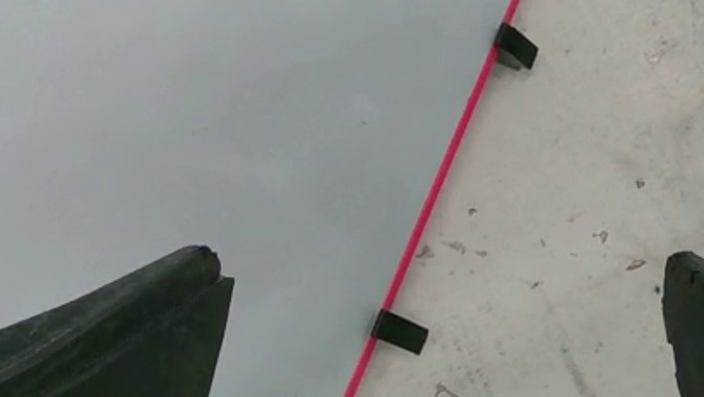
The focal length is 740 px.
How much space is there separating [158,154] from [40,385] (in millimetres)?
305

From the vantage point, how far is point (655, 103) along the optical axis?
0.393 m

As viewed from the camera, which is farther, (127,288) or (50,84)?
(50,84)

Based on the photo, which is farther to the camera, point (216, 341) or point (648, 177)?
point (648, 177)

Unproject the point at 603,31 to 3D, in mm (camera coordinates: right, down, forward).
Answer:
(142, -95, 401)

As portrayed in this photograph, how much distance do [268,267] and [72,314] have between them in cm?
26.5

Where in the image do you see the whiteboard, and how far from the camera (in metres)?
[84,17], 0.403 metres

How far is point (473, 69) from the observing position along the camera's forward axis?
397 mm

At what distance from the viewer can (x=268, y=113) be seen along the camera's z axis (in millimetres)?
393

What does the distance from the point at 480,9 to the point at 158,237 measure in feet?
0.678

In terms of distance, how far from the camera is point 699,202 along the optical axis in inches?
15.06

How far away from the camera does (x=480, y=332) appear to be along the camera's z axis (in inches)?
14.63

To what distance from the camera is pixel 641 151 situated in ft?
1.274

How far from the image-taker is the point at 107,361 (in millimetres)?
108

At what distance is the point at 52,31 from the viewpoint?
402mm

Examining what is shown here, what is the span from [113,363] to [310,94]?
296 millimetres

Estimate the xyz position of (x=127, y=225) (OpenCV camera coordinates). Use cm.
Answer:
(-10.7, 1.3, 38.3)
